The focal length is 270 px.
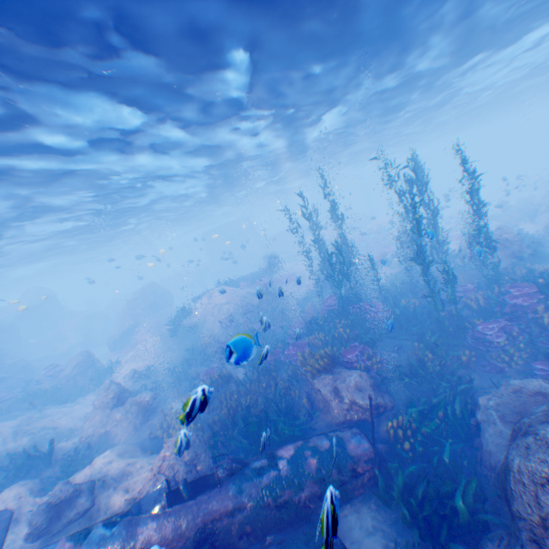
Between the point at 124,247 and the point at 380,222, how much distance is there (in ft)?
134

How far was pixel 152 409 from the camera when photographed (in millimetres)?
13492

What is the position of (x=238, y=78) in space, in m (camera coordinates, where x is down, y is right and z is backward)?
(-7.96, -1.48, -11.14)

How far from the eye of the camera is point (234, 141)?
17406 millimetres

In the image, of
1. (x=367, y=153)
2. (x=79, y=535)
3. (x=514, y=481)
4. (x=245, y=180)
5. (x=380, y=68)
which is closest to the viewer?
(x=514, y=481)

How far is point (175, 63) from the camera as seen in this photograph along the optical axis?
9156 millimetres

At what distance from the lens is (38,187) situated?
1457 cm

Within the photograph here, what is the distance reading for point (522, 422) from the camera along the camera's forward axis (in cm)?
495

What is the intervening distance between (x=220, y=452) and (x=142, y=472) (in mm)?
2550

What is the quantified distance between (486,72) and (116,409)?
32.9 meters

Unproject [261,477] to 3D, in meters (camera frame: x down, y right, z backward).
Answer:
(4.50, -0.29, -6.08)

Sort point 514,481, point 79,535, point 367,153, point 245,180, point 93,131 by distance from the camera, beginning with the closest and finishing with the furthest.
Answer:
1. point 514,481
2. point 79,535
3. point 93,131
4. point 245,180
5. point 367,153

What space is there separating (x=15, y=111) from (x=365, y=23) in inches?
500

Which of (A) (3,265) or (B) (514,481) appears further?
(A) (3,265)

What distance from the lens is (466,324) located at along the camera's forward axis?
36.1ft

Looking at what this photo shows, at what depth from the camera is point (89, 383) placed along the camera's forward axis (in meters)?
19.0

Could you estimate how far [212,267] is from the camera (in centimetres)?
4722

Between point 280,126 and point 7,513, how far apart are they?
20.1m

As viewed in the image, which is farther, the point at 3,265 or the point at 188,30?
the point at 3,265

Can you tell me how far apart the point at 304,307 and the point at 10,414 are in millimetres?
17977

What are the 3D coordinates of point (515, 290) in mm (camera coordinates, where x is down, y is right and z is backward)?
(597, 9046, -10320)

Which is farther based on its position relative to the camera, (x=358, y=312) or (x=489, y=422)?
(x=358, y=312)

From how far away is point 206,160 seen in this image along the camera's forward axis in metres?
19.2
